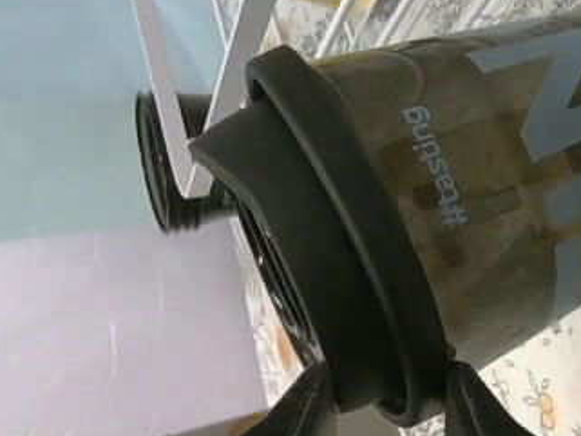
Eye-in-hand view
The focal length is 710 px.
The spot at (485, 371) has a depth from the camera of 33.1cm.
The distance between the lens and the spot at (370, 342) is 12.9cm.
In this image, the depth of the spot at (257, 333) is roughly 77.6cm.
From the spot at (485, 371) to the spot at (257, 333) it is 46.6cm.
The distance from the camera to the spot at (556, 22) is 16.7cm.
